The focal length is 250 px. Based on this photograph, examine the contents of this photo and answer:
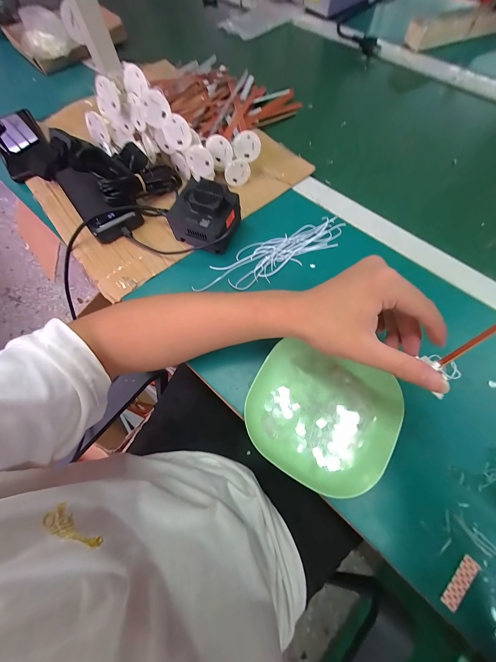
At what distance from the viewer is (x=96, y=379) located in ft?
0.804

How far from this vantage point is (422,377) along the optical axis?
0.573 feet

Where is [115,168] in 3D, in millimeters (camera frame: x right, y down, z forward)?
(-186, -229, 349)

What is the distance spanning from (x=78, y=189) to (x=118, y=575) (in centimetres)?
46.2

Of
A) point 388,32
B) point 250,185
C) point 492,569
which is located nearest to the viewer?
point 492,569

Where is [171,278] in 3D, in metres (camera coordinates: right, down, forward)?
(-0.106, -0.072, 0.345)

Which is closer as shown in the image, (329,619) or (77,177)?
(77,177)

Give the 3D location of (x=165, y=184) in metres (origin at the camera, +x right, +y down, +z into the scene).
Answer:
(-0.125, -0.222, 0.375)

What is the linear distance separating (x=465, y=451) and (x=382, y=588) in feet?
0.906

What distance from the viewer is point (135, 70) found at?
32.7cm

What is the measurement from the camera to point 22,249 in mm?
1356

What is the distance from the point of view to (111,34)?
583 millimetres

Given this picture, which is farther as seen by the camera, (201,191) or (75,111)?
(75,111)

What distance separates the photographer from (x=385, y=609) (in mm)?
336

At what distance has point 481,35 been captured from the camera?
21.79 inches

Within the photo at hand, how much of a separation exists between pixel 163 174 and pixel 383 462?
45.1 cm

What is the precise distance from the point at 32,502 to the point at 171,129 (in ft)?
1.389

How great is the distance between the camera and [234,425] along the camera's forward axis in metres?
0.548

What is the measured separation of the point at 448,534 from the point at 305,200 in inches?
17.01

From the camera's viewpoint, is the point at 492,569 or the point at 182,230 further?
the point at 182,230

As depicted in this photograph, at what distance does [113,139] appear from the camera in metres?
0.425

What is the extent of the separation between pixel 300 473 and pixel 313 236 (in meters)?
0.298

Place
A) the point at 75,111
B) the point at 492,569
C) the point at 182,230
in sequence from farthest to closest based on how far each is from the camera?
1. the point at 75,111
2. the point at 182,230
3. the point at 492,569
